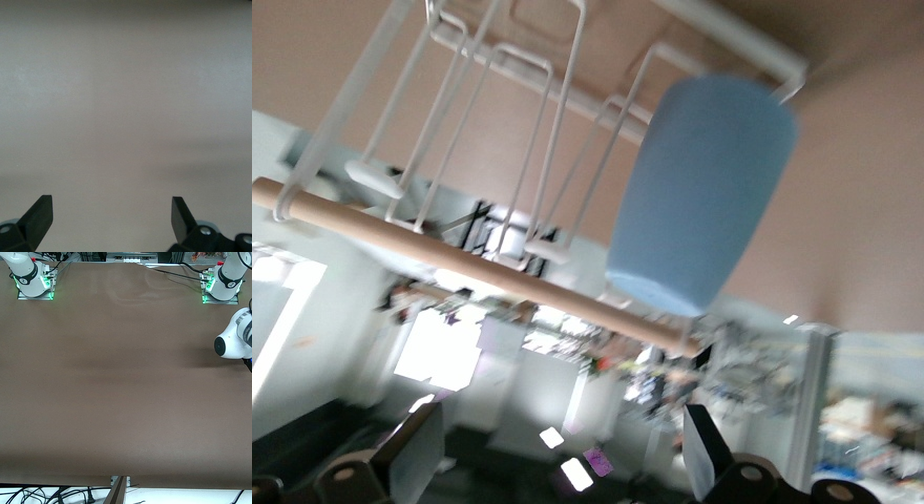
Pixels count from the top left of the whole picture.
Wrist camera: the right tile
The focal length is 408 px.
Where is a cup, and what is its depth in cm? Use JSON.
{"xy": [702, 194], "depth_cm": 18.2}
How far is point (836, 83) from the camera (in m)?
0.237
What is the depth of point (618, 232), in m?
0.206
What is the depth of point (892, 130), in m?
0.259
